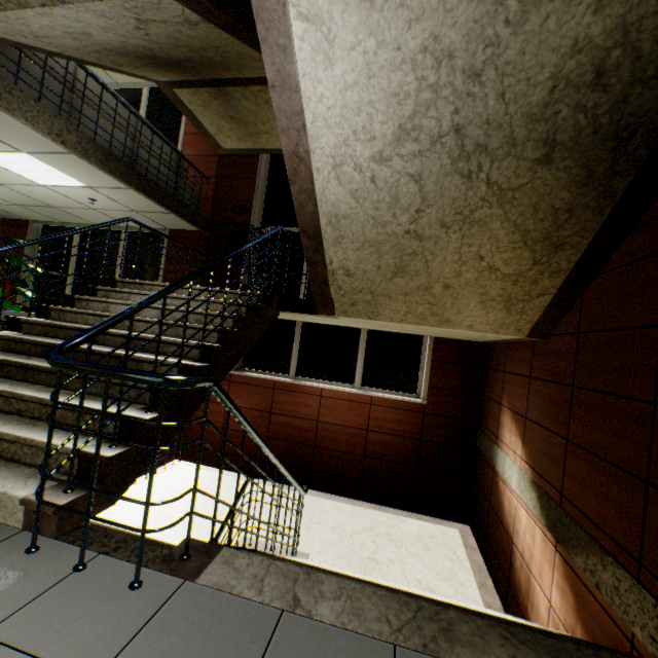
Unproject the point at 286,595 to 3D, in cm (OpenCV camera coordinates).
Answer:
(-20, 128, 158)

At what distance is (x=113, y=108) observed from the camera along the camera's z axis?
5.03 meters

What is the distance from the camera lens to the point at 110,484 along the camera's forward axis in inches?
82.2

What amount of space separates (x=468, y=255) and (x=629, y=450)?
6.14ft

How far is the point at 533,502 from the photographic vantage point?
3516 millimetres

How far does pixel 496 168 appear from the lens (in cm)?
237

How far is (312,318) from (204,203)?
13.8 ft

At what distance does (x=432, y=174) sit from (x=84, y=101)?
5108mm

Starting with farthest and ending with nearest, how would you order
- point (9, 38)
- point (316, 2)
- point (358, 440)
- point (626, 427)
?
point (358, 440)
point (9, 38)
point (626, 427)
point (316, 2)

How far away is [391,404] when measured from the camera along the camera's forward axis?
20.7 feet

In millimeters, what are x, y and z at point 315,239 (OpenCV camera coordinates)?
(-138, -893, 3268)

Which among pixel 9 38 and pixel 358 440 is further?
pixel 358 440

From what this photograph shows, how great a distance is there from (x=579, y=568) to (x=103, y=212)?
905 cm

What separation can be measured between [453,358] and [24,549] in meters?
5.94

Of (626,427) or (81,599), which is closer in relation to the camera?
(81,599)

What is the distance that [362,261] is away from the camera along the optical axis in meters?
3.38

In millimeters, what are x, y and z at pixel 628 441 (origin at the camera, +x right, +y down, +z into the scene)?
(2080, 781, 2283)

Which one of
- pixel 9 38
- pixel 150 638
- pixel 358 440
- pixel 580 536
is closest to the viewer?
pixel 150 638

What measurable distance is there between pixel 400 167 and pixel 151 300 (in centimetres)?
209

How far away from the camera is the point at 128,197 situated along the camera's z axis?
5.84 metres

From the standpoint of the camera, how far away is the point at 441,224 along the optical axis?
9.30ft

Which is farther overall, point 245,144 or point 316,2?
point 245,144

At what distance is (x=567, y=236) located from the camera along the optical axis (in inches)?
105
